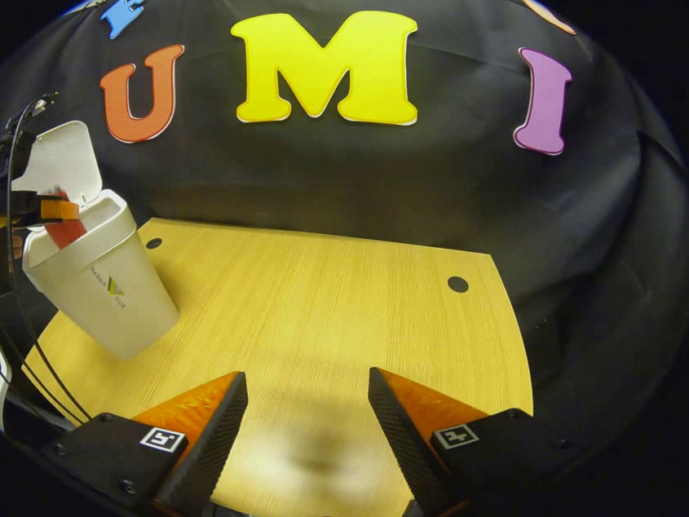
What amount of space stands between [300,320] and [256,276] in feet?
0.575

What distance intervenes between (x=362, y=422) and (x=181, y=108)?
2.767ft

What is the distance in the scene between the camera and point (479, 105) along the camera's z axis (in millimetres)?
389

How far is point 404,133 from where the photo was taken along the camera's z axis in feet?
1.534

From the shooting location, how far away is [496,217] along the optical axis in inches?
23.32

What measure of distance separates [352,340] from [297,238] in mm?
381

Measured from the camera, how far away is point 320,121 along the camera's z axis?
467 millimetres

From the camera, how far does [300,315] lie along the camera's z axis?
0.522m

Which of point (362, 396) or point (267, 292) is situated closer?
point (362, 396)

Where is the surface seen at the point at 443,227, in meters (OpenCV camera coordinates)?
(0.262, -0.092, 0.649)

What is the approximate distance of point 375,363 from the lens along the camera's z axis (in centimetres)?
44.9

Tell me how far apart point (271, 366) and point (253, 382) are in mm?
48

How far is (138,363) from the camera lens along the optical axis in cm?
36.1

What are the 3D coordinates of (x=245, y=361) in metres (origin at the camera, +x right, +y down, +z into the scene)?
(-0.174, 0.216, 0.420)

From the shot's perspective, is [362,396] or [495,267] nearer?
[362,396]

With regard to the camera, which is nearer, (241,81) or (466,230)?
(241,81)

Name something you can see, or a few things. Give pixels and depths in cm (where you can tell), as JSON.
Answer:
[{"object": "red pop can", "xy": [66, 230]}, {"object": "bare table", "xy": [308, 301], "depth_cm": 55.5}, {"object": "garbage bin", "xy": [99, 285], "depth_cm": 26.5}]

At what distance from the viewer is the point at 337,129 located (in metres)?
0.477
